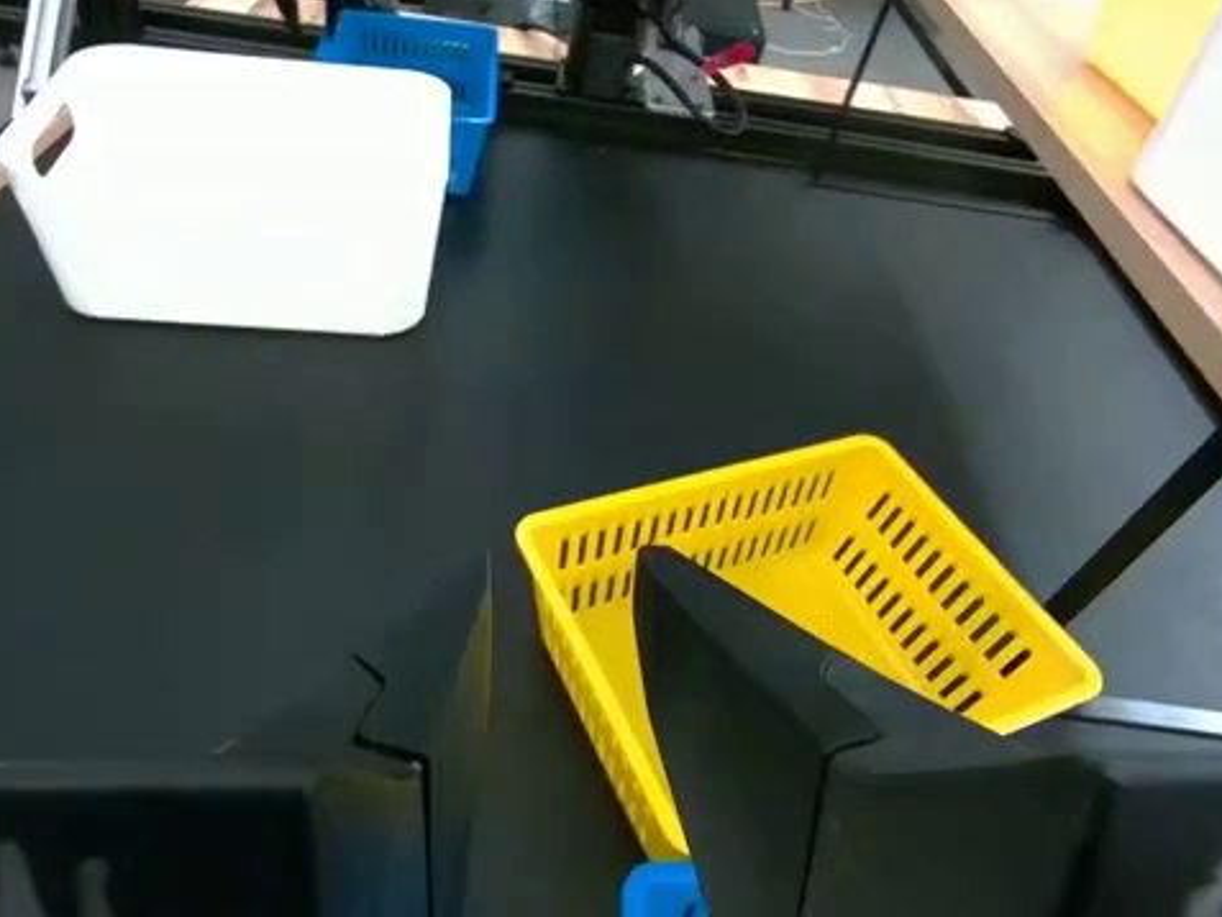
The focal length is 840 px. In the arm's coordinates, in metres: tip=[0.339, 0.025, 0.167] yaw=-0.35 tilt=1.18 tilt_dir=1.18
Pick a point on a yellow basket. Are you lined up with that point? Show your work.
Yellow basket: at (818, 523)
Spot straight below the gripper: below the image
Error right in the image ≈ 0.129 m
Error up in the image ≈ 0.157 m
Image right, in the arm's axes = (cos(yaw), sin(yaw)) = (cos(-0.35), sin(-0.35)) = (0.939, -0.343)
Image up, in the arm's axes = (-sin(yaw), cos(yaw)) = (0.343, 0.939)
Move = error right × image right + error up × image up = 0.129 × (0.939, -0.343) + 0.157 × (0.343, 0.939) = (0.175, 0.103) m
Target = tip + move = (0.339, 0.025) + (0.175, 0.103) = (0.514, 0.128) m
Distance to move = √(0.175² + 0.103²) = 0.203 m
Lined up (within 0.02 m)? 0.203 ≥ 0.02, so no
